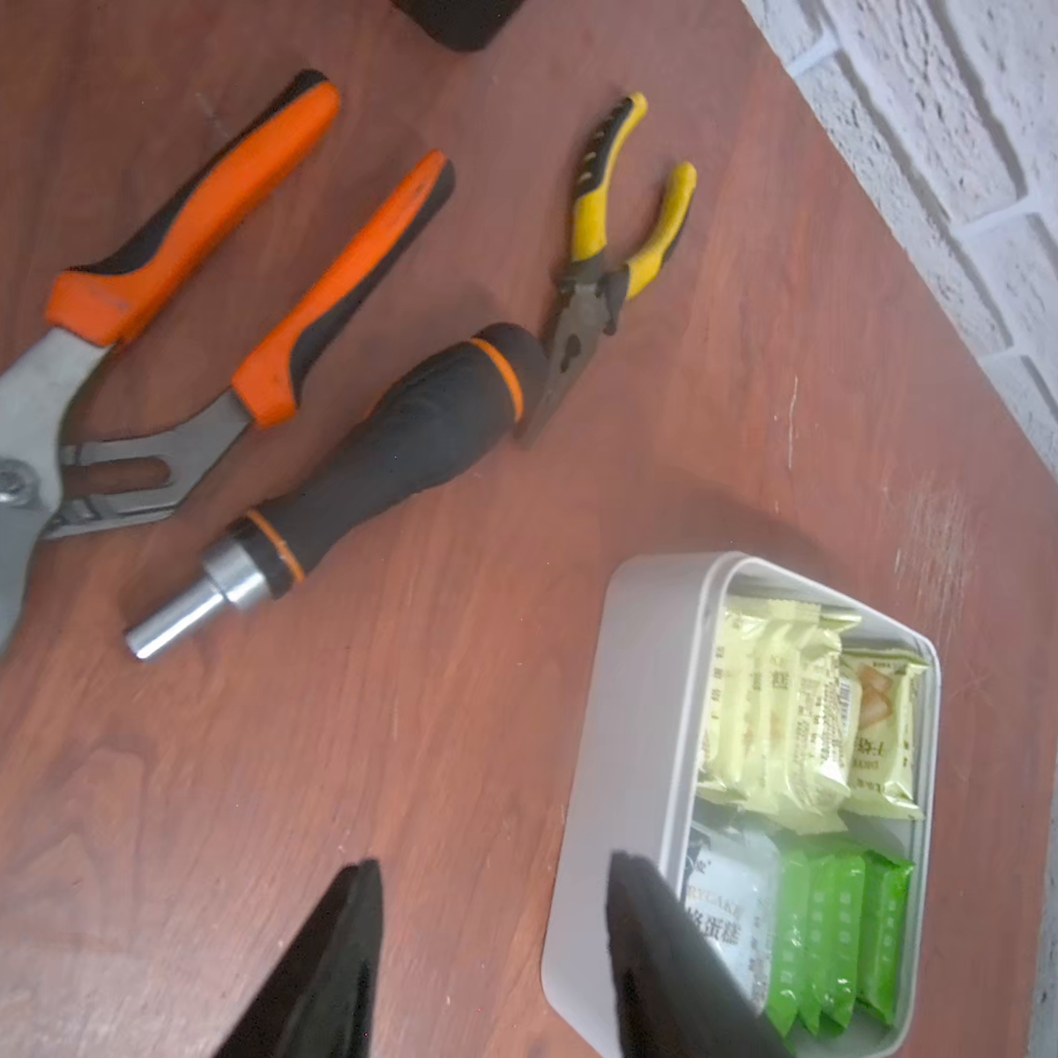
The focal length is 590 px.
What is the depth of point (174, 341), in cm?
17.5
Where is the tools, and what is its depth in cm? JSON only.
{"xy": [389, 458], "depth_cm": 18.1}
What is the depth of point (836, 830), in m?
0.296
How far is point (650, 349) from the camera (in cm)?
28.5
